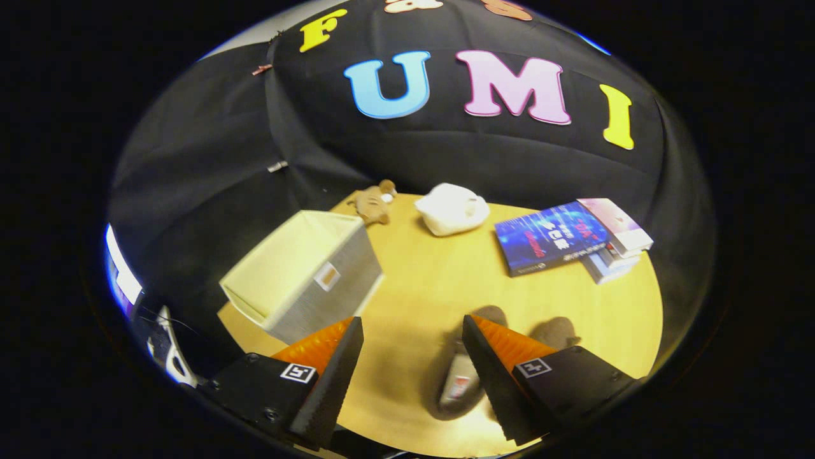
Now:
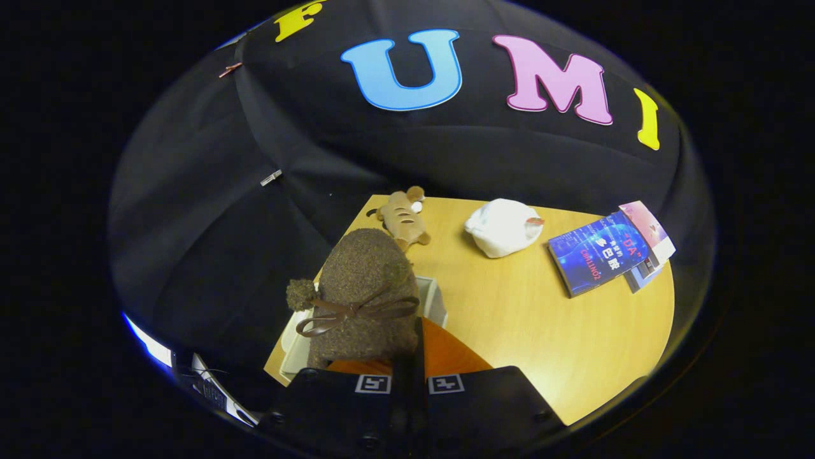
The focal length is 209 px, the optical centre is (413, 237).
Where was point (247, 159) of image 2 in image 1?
[260, 149]
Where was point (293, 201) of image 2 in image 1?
[292, 190]
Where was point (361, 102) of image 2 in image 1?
[355, 110]
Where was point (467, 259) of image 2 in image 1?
[415, 237]
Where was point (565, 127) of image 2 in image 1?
[520, 128]
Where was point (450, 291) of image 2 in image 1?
[391, 260]
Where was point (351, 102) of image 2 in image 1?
[348, 109]
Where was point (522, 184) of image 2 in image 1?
[484, 183]
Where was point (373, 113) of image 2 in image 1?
[363, 119]
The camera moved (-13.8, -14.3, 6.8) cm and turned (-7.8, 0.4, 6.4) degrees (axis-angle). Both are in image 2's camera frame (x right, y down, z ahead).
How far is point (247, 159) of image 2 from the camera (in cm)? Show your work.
Same point in image 1: (260, 149)
Lens distortion: too large to triangulate
Depth by eye ≈ 60.2 cm
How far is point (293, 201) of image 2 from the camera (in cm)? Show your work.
Same point in image 1: (292, 190)
Lens distortion: too large to triangulate
Depth by eye ≈ 82.9 cm
